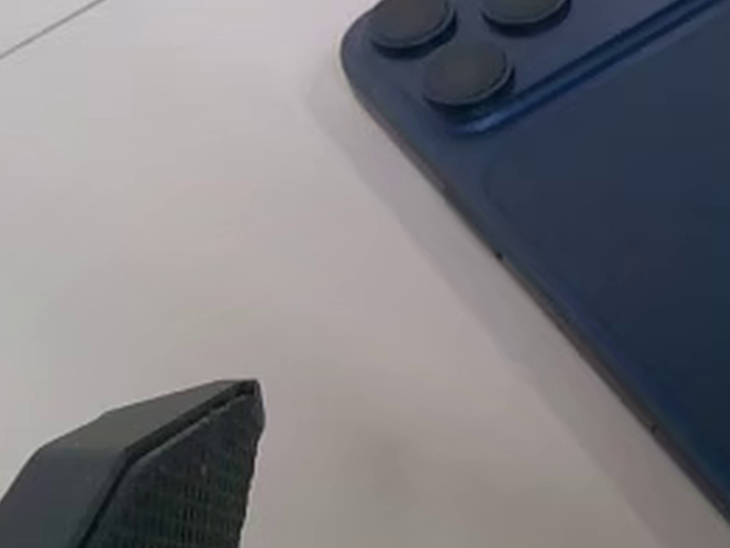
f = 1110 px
depth of the surface at 714,420
Measure in mm. No need to be exact. Digits only.
138

Out of the surface at 342,116 and the surface at 532,406, which is closer in?
surface at 532,406

Does the surface at 40,51 sit beyond the 110 mm mark from the camera?
yes

Next, the distance between the surface at 714,420 and the surface at 502,211. Measure in mm. No need to be exact. Digits only.
47

Depth reading at the surface at 502,211 in mm? No need to be exact. Digits only.
166

How far off is the surface at 353,264 from whoever took this picture in mm? No need to be exact. Digits only.
176

For the log: distance between the surface at 532,406 and the surface at 342,116 in mm? No need to be exact. Digits only.
72

